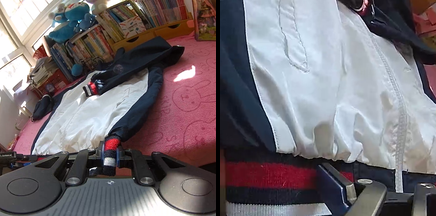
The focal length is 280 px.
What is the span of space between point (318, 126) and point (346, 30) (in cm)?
16.0

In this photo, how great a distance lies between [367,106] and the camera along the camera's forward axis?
9.40 inches

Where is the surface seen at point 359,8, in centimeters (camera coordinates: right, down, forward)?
(4.6, -13.1, 35.4)

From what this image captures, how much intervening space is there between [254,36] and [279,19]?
4.1 centimetres

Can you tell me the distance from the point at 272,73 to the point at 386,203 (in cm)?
10.1

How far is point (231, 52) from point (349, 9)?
23.6cm

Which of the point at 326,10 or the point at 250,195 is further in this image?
the point at 326,10

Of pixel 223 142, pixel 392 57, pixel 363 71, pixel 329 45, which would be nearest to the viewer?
pixel 223 142

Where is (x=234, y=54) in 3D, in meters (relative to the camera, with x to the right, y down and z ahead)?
(-0.051, -0.030, 0.145)

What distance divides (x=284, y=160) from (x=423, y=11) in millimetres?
886

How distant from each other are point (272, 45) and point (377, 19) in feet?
0.857

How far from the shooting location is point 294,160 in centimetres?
15.0

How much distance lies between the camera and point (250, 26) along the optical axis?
171 mm

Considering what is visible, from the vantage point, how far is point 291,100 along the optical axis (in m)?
0.160

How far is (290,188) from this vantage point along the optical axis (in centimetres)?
14.1

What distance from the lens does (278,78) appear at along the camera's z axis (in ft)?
0.528

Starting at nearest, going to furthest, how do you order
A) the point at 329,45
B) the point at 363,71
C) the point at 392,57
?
the point at 329,45, the point at 363,71, the point at 392,57

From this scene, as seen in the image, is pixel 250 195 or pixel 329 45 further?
pixel 329 45

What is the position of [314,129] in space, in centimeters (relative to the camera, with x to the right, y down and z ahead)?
(-0.8, 1.2, 16.5)

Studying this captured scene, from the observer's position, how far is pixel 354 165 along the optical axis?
0.649 ft

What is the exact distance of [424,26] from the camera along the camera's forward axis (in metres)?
0.806

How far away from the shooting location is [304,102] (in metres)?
0.170

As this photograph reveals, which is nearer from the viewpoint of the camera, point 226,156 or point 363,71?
point 226,156
